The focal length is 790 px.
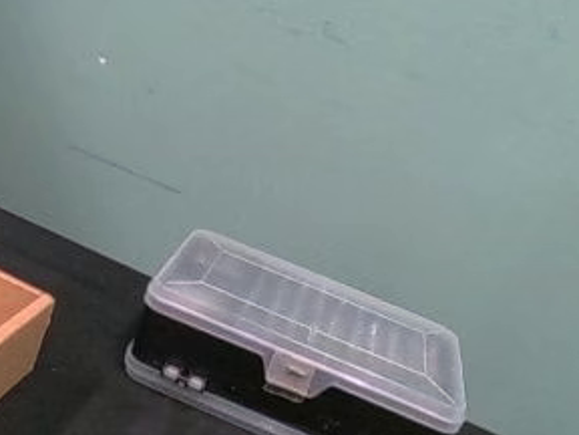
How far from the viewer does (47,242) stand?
1.512 feet

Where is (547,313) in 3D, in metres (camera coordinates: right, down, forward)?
(0.217, 0.083, 0.705)

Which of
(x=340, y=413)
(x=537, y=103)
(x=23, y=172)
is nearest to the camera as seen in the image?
(x=340, y=413)

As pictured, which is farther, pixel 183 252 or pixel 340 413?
pixel 183 252

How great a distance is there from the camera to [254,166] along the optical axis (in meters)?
0.723

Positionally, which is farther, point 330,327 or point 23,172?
point 23,172

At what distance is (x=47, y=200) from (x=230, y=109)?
216mm

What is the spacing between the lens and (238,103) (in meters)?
0.710

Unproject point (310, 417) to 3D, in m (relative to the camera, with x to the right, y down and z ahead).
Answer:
(0.009, 0.092, 0.364)

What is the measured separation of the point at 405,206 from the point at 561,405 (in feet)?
0.743

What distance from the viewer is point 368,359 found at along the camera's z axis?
378mm

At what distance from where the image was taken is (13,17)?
730 millimetres

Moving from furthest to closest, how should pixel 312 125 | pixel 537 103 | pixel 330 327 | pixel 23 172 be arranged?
pixel 23 172 > pixel 312 125 > pixel 537 103 > pixel 330 327

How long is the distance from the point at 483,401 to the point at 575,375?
8.1 centimetres

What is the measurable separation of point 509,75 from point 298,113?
6.71 inches

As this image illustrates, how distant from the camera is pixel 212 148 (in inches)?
28.63

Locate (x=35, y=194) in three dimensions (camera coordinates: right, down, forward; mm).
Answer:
(-257, -24, 780)

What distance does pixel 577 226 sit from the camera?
2.226 feet

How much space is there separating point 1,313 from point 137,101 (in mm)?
414

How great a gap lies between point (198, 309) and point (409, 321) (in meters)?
0.129

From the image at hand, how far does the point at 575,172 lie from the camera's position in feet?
2.189

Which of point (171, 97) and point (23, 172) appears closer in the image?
point (171, 97)

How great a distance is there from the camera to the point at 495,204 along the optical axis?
2.258 ft
